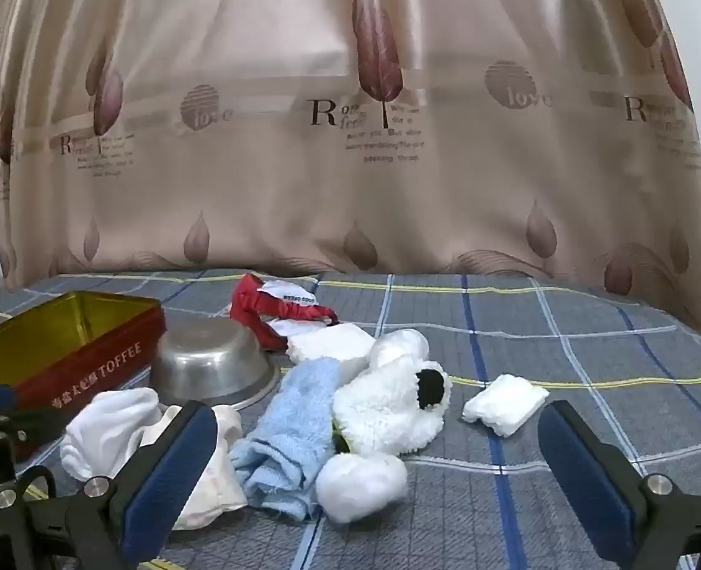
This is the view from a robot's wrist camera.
Of the beige curtain at pixel (x=380, y=119) and the light blue towel at pixel (x=290, y=429), which one is farther from the camera? beige curtain
Of the steel bowl at pixel (x=213, y=364) and the red scrunchie at pixel (x=268, y=308), which one is farther from the camera? red scrunchie
Of the small white folded cloth at pixel (x=504, y=403) and the white plush dog at pixel (x=392, y=405), which one is farther from the camera? small white folded cloth
Of the surface at (x=487, y=92) and the surface at (x=127, y=194), which one is farther from the camera? surface at (x=127, y=194)
Of the surface at (x=212, y=467) and the surface at (x=106, y=191), which one is farther from the camera? surface at (x=106, y=191)
Of the surface at (x=607, y=330) and the surface at (x=322, y=206), which one is farther from the camera? surface at (x=322, y=206)
